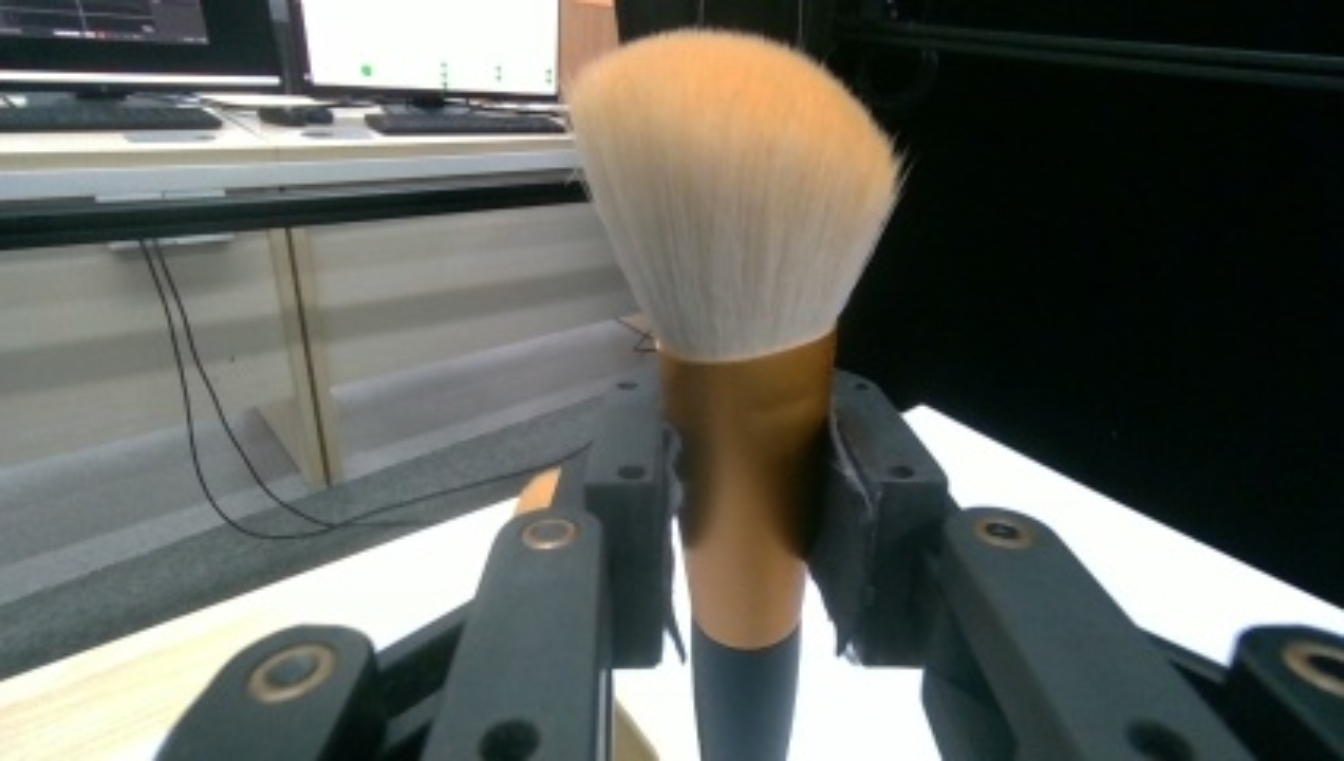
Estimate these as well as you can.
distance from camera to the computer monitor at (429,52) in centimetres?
~154.3 cm
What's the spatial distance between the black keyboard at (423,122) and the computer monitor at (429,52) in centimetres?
~22.1 cm
